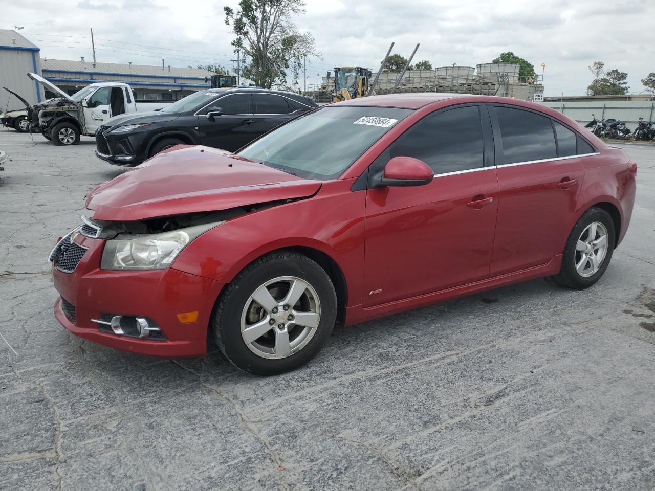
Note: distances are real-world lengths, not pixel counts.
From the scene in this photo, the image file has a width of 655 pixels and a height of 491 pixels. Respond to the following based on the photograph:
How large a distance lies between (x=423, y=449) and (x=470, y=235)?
1.61 meters

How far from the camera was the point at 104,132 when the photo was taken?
32.1 feet

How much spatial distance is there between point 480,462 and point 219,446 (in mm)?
1166

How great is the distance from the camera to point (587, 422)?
2617 mm

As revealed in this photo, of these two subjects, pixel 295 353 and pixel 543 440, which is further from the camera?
pixel 295 353

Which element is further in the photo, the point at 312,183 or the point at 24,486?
the point at 312,183

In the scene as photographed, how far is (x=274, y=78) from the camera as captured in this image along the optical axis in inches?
1870

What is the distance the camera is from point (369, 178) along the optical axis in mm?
3133

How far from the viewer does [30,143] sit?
57.6ft

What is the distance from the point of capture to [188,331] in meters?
2.69

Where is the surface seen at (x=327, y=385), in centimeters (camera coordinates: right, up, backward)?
(0, -78, -292)

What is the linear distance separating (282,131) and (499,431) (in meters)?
2.71

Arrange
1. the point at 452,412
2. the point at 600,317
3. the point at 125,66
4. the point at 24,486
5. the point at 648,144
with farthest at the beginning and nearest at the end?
the point at 125,66, the point at 648,144, the point at 600,317, the point at 452,412, the point at 24,486

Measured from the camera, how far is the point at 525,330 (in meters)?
3.71

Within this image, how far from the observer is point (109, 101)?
16266mm

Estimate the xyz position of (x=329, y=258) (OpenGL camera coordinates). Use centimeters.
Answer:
(1, -8, -304)

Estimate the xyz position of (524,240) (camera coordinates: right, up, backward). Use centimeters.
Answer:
(145, 4, -388)

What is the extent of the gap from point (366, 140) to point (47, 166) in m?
10.8

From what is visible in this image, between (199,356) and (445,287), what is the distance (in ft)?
5.59

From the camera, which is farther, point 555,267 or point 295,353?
point 555,267

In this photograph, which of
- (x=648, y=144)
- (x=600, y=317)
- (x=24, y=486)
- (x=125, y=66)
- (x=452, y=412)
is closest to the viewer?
(x=24, y=486)

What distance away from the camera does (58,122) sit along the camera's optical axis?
54.4 ft

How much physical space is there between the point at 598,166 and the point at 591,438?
255 centimetres
